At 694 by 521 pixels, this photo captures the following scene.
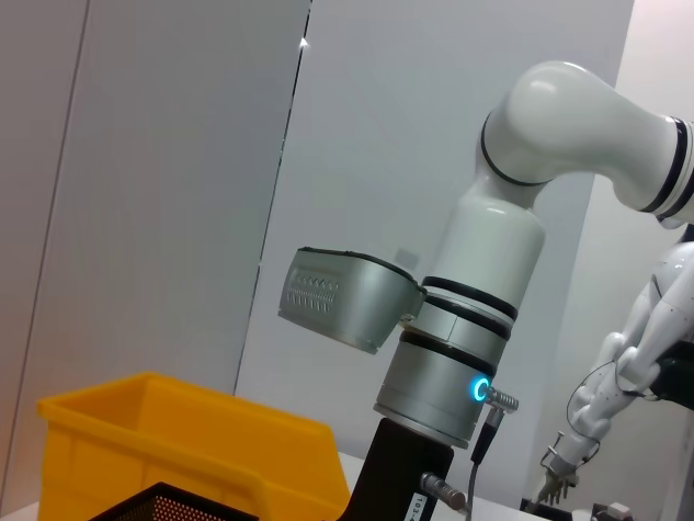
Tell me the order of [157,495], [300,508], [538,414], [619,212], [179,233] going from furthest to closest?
[619,212] > [538,414] > [179,233] > [300,508] > [157,495]

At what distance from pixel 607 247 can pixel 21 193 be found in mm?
2234

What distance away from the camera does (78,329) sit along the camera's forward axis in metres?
0.582

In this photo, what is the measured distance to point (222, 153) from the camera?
750 millimetres

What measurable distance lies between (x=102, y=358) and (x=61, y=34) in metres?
0.288

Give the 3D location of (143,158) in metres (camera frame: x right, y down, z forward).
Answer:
(-0.188, -0.094, 0.616)

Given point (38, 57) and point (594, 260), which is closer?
point (38, 57)

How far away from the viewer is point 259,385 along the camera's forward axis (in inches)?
35.82

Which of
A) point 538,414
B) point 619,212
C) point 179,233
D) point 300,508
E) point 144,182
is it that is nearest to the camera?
point 300,508

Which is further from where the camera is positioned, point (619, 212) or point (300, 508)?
point (619, 212)

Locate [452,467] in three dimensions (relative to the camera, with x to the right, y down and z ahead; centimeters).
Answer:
(13.3, 26.3, 85.1)

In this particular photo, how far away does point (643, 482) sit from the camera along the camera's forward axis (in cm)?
255.4

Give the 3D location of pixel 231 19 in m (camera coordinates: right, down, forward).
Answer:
(-0.122, -0.256, 0.712)

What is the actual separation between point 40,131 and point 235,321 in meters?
0.426

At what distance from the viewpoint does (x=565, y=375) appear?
7.961 feet

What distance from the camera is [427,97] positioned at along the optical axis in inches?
33.65

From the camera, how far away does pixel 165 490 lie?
41.6 centimetres

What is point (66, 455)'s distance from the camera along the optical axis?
0.483 metres

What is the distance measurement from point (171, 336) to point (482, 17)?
1.765 ft

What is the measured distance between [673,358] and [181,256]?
1539 millimetres

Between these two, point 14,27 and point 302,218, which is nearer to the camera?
point 14,27

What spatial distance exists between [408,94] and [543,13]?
0.607 feet

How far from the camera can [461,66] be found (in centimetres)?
84.5
